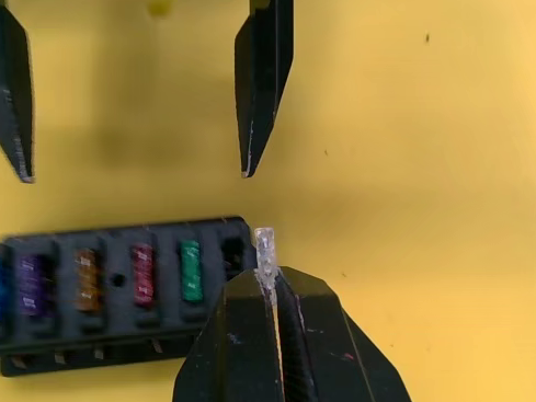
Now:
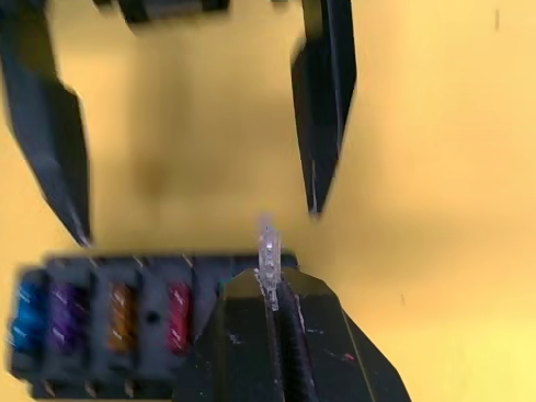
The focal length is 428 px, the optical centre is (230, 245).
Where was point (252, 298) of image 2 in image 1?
on the gripper
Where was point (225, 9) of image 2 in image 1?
out of view
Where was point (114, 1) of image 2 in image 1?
out of view
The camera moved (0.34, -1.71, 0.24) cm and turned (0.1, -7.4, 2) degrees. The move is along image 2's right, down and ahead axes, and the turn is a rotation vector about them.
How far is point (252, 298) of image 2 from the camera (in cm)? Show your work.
Match in image 1: it moves with the camera, so can't triangulate
Depth by eye ≈ 7.7 cm
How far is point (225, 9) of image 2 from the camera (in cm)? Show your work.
Match in image 1: out of view, so can't triangulate
Depth by eye ≈ 13.4 cm
